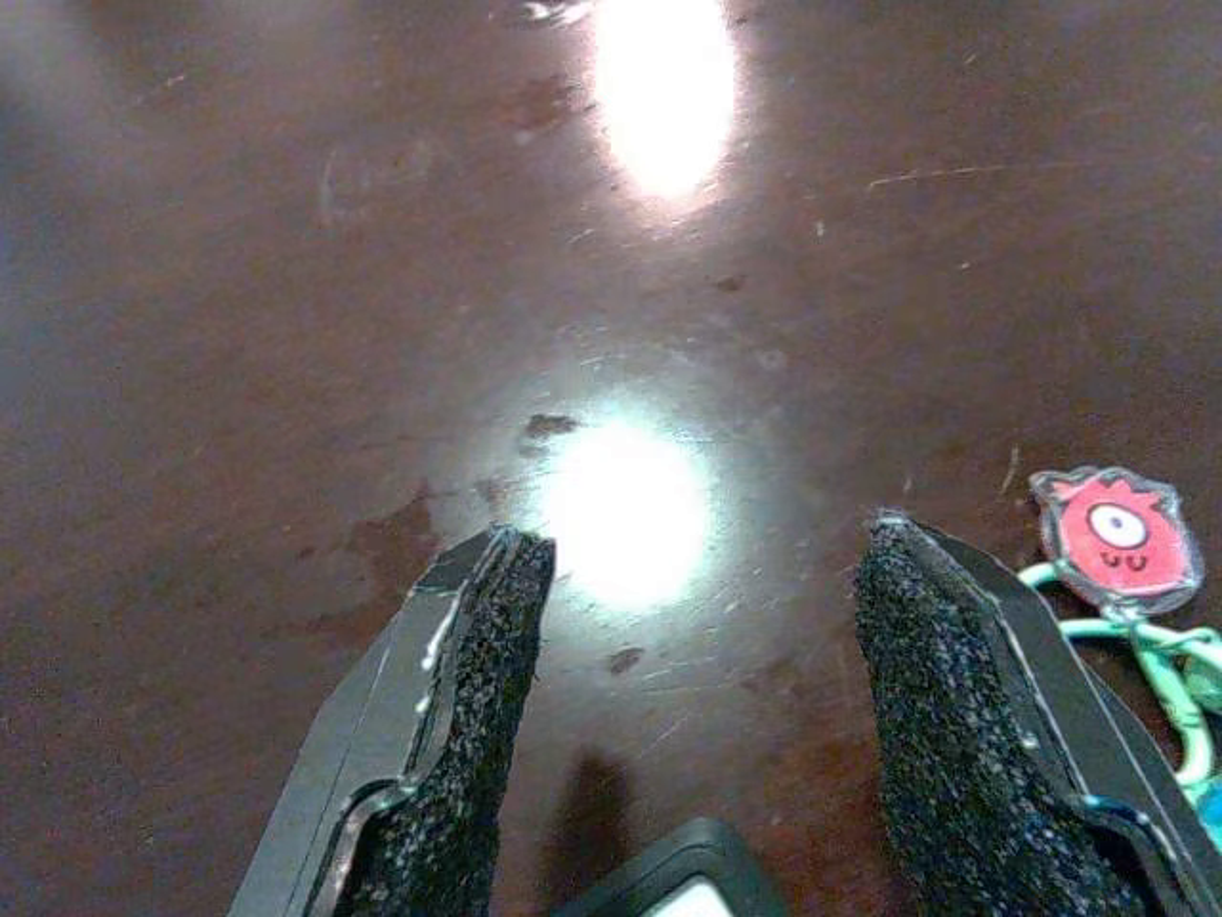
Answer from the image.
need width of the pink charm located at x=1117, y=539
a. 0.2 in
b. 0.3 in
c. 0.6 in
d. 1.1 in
d. 1.1 in

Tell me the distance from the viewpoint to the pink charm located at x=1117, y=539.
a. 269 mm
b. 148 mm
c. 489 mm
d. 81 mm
b. 148 mm

